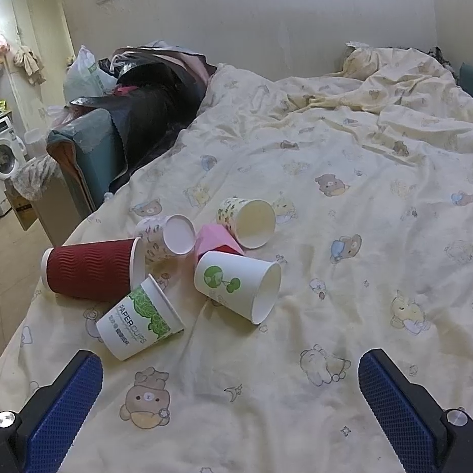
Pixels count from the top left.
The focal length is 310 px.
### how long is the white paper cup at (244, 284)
About 9.7cm

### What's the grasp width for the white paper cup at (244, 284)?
About 5.8cm

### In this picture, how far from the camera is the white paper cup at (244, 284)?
About 31.9cm

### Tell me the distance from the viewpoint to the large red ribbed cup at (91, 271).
About 34.9cm

